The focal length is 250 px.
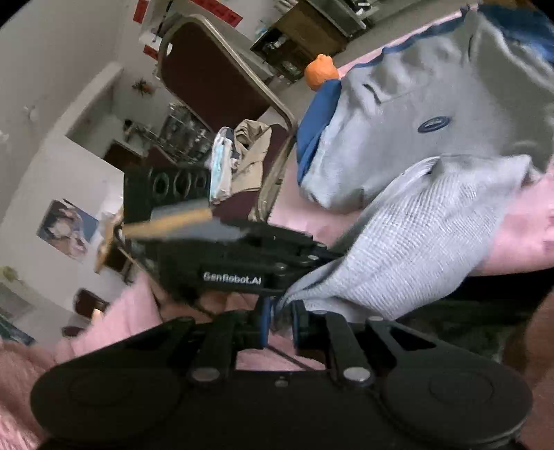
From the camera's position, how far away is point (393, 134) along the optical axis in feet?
1.102

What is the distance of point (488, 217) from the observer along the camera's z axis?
0.148 m

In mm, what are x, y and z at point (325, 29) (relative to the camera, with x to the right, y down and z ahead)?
(393, -1913, 1772)

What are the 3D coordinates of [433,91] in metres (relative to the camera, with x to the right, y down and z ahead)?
(0.222, -0.217, 0.288)

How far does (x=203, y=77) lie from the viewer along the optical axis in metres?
0.627

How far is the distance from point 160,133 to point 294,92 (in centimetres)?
286.9

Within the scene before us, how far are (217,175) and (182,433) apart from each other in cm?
66.3

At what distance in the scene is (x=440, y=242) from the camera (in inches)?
5.85

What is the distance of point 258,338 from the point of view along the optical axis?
0.303ft

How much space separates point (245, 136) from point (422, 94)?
1.584ft

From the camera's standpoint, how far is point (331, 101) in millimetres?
518

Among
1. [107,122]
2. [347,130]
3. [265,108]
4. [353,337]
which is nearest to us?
[353,337]

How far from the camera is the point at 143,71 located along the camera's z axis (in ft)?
9.301

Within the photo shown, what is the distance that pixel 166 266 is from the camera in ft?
0.521

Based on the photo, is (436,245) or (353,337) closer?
(353,337)

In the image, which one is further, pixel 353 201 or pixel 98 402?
pixel 353 201

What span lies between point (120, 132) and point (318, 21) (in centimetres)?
382.0

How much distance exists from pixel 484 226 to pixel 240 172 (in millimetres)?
588

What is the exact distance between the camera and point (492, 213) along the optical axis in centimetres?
14.9

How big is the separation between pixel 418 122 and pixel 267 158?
0.418 metres

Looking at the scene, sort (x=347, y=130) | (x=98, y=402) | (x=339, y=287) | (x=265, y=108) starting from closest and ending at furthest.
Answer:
1. (x=98, y=402)
2. (x=339, y=287)
3. (x=347, y=130)
4. (x=265, y=108)

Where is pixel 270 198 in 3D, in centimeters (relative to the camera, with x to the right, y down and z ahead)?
(-2.8, -9.3, 60.0)

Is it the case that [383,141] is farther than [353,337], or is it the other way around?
[383,141]
